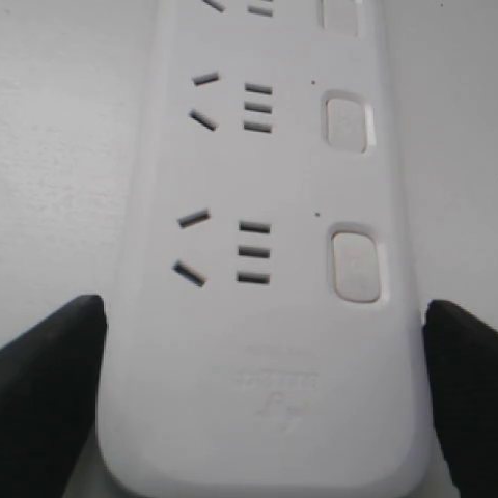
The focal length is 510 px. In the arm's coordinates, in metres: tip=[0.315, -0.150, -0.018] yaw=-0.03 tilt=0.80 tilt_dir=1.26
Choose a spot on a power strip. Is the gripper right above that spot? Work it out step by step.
Power strip: at (265, 367)
Spot straight below the gripper: (266, 361)
Offset right in the image: about -0.007 m
Offset up in the image: about -0.004 m
Image right, in the arm's axes = (cos(yaw), sin(yaw)) = (cos(-0.03), sin(-0.03)) = (1.000, -0.030)
Image up, in the arm's axes = (-sin(yaw), cos(yaw)) = (0.030, 1.000)
Move = offset right * image right + offset up * image up = -0.007 * (1.000, -0.030) + (-0.004) * (0.030, 1.000) = (-0.007, -0.004) m
Goal = tip + move = (0.315, -0.150) + (-0.007, -0.004) = (0.308, -0.154) m
Distance to move = sqrt((-0.007)^2 + (-0.004)^2) = 0.008 m
Lined up (within 0.02 m)? 0.008 < 0.02, so yes
